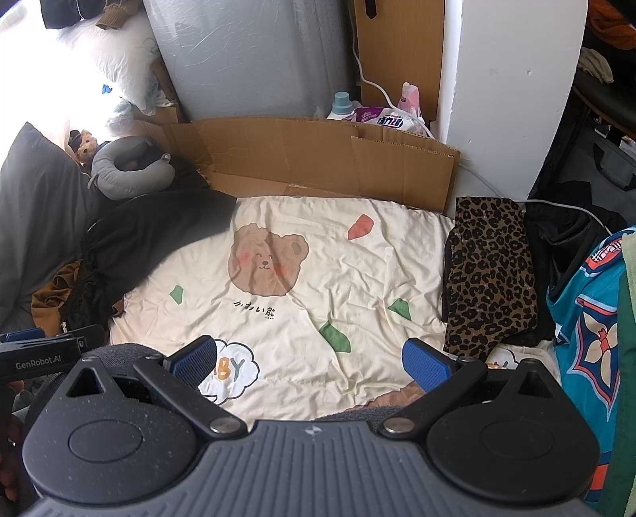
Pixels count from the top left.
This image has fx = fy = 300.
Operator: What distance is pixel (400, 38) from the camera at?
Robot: 62.8 centimeters
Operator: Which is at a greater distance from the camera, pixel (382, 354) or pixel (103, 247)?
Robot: Pixel (103, 247)
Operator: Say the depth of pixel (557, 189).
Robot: 61.5 centimeters
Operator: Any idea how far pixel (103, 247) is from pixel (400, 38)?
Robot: 103.5 centimeters
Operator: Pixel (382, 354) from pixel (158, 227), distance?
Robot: 65.6 centimeters
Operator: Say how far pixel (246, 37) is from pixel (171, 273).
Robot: 63.3 centimeters
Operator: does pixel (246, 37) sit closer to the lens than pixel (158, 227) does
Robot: Yes
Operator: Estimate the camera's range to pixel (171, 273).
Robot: 71.7 centimeters
